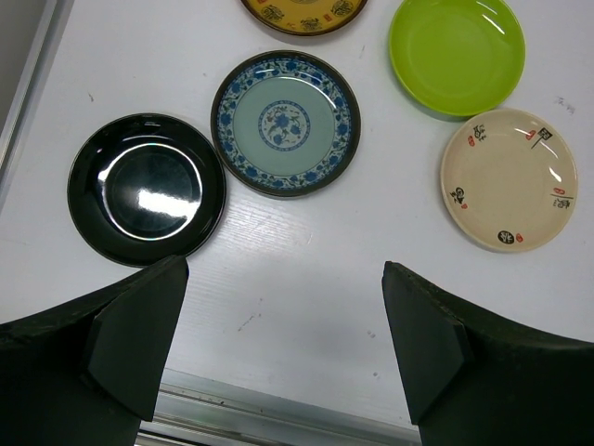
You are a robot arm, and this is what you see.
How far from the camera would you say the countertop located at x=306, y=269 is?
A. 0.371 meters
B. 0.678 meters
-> A
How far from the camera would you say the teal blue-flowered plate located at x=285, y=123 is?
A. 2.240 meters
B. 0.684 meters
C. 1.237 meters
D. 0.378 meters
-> D
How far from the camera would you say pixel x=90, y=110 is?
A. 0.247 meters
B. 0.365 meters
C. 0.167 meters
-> B
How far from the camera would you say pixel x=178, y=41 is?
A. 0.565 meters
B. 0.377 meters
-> B
